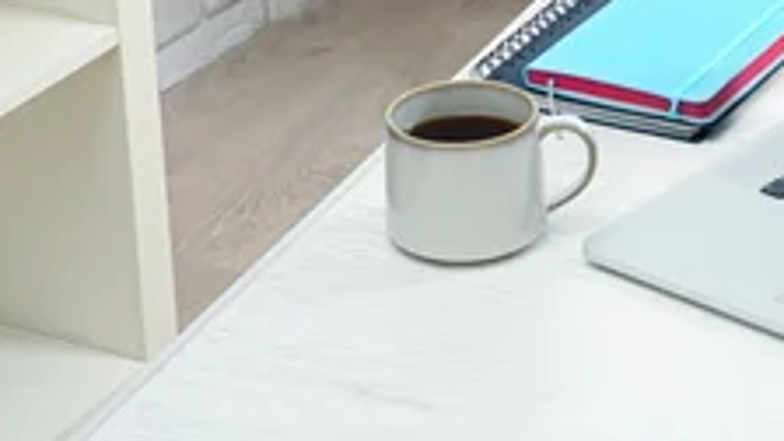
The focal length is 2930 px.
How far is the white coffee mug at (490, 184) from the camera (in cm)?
162.9
